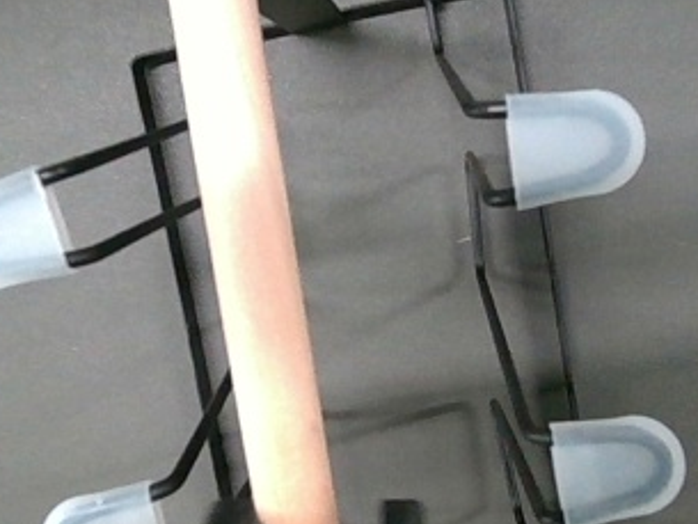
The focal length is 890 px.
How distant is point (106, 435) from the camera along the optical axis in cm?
33.6

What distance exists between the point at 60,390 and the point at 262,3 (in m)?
0.181

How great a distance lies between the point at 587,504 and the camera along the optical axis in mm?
167

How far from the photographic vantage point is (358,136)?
1.026ft

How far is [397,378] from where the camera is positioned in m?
0.324

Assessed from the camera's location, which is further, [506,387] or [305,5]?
[506,387]

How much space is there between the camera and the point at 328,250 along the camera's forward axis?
319mm

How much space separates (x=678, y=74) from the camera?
0.987 ft

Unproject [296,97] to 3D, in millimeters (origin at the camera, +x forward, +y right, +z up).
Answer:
(313, -18, 58)

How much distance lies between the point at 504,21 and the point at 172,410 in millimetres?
185

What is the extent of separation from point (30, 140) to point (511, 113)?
21.8 cm

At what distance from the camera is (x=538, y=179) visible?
161 millimetres

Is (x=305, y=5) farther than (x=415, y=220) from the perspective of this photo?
No

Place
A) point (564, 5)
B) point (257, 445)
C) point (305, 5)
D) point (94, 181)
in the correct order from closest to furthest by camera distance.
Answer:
1. point (257, 445)
2. point (305, 5)
3. point (564, 5)
4. point (94, 181)

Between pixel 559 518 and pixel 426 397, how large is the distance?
153mm

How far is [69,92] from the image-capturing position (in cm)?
31.9

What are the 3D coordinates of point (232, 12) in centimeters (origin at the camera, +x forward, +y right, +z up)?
(13.6, -1.8, 3.8)

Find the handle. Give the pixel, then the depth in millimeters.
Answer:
(246, 200), 140 millimeters
